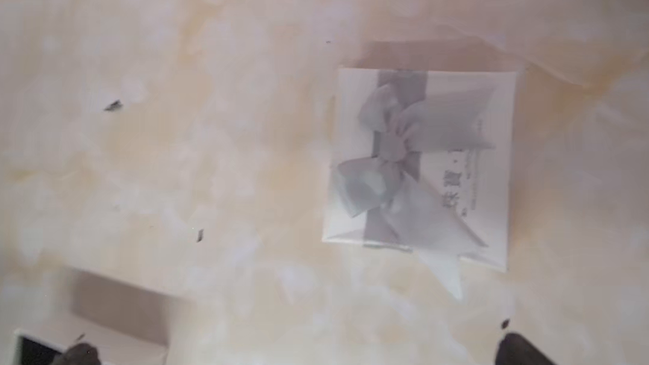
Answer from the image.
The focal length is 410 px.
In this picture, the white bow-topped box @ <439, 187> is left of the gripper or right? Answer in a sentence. Horizontally, the white bow-topped box @ <439, 187> is offset from the gripper to the right.
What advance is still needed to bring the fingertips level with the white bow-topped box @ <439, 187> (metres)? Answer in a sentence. Moving straight along its axis, the tool tip reaches the level of the white bow-topped box @ <439, 187> after 0.078 m.
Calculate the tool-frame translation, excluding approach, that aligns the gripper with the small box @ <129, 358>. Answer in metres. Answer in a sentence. To line the gripper up with the small box @ <129, 358> in its own frame, it should move 0.087 m left and 0.100 m down.
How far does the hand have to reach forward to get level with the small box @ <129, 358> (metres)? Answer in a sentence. The axial distance from the jaws to the small box @ <129, 358> is 0.073 m.
